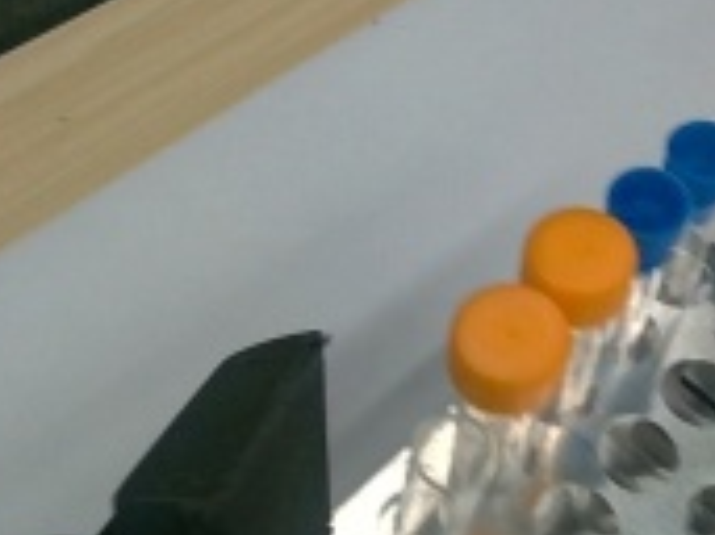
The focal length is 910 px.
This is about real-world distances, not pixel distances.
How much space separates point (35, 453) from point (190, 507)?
223 millimetres

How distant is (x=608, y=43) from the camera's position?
37.8 cm

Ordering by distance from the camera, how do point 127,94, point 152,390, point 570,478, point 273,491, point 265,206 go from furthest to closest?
point 127,94 → point 265,206 → point 152,390 → point 570,478 → point 273,491

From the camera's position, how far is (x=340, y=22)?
410 mm

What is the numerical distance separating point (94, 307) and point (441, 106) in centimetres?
14.7

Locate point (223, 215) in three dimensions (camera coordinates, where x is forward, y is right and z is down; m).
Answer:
(0.324, -0.045, -0.017)

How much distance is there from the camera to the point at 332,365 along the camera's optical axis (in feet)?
0.955

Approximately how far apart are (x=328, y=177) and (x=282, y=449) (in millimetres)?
255

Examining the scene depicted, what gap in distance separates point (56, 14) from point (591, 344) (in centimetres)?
131.4

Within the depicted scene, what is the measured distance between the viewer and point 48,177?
35.9 centimetres

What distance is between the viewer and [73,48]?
0.398 m

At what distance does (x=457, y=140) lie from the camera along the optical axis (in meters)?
0.345

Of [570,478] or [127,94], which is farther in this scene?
[127,94]

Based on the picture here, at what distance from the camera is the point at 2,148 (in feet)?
1.203

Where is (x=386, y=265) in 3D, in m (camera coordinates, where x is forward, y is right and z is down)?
(0.313, 0.011, 0.000)

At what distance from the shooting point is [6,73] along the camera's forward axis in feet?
1.276

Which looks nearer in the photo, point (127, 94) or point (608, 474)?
point (608, 474)

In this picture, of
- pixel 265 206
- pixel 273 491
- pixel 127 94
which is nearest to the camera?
pixel 273 491

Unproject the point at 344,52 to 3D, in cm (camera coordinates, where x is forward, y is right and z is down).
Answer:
(37.0, -0.3, -8.4)

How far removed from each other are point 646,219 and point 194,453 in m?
0.115

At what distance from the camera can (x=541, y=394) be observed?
151 mm

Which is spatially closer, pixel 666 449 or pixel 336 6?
pixel 666 449
